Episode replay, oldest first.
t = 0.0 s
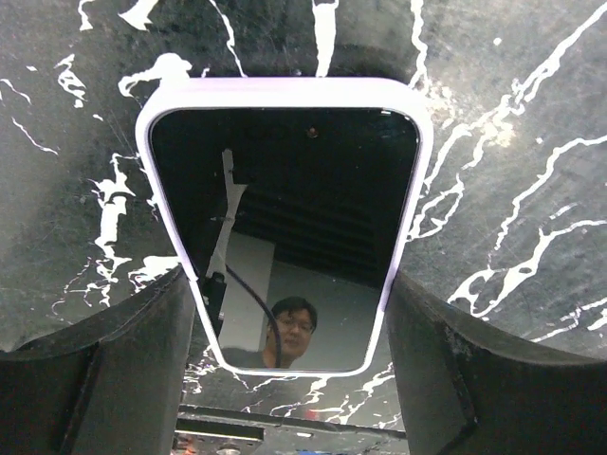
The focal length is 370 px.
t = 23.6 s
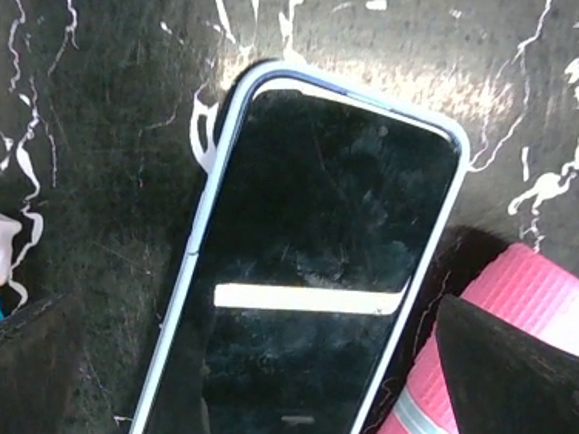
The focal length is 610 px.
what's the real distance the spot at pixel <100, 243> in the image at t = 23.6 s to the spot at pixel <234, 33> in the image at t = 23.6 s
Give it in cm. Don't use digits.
Eight centimetres.
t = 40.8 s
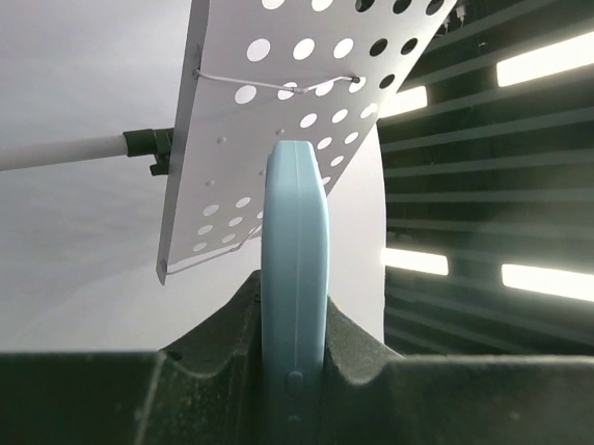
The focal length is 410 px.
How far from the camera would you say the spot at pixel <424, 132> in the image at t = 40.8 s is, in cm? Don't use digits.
Two hundred ninety-three centimetres.
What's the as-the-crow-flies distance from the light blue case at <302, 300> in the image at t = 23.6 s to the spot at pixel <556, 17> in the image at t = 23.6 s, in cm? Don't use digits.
Twelve centimetres.
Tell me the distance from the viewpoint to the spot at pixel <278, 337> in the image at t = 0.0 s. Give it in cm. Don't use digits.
Sixteen centimetres.
